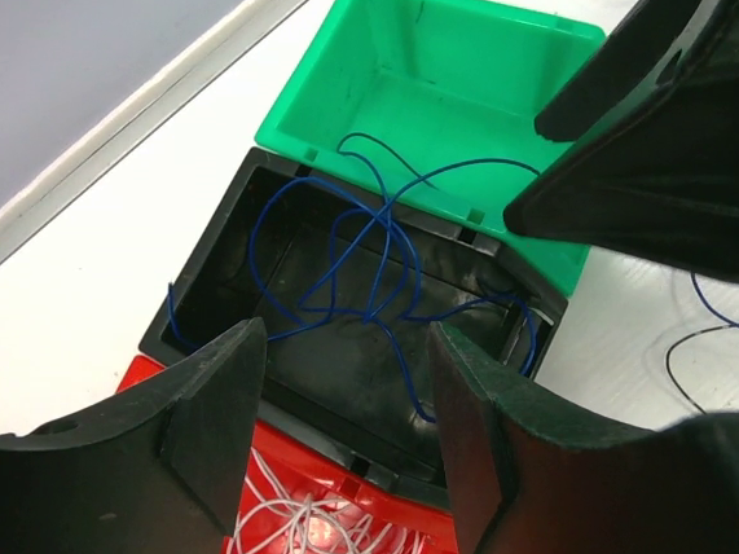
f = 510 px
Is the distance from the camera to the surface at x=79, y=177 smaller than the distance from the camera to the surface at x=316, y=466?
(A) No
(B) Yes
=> (A)
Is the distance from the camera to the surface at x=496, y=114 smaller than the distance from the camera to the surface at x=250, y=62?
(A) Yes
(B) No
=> (A)
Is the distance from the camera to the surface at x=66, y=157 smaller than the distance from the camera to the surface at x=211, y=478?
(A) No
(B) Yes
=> (A)
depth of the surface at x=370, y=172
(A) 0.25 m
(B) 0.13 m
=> (A)
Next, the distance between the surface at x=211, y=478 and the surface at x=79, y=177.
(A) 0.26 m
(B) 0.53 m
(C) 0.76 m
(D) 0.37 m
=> (D)
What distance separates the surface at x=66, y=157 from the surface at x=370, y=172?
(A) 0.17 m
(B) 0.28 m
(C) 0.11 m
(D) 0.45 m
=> (B)
